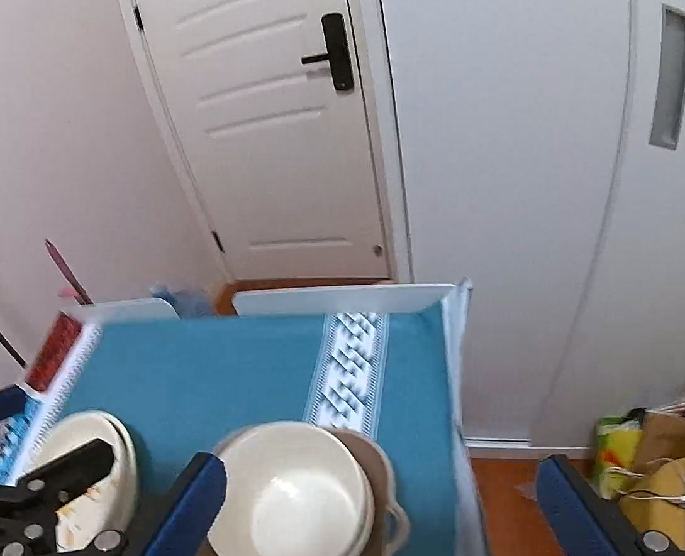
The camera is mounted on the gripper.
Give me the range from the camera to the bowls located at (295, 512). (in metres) roughly 0.227 m
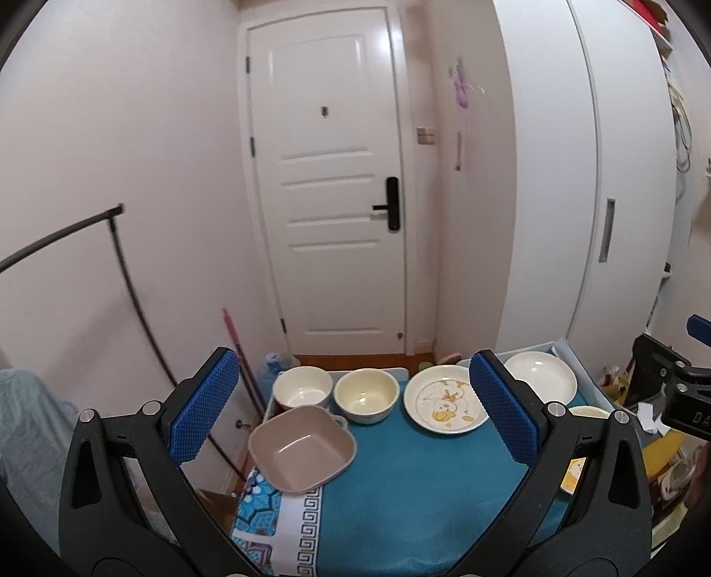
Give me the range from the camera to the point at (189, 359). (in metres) roughly 0.806 m
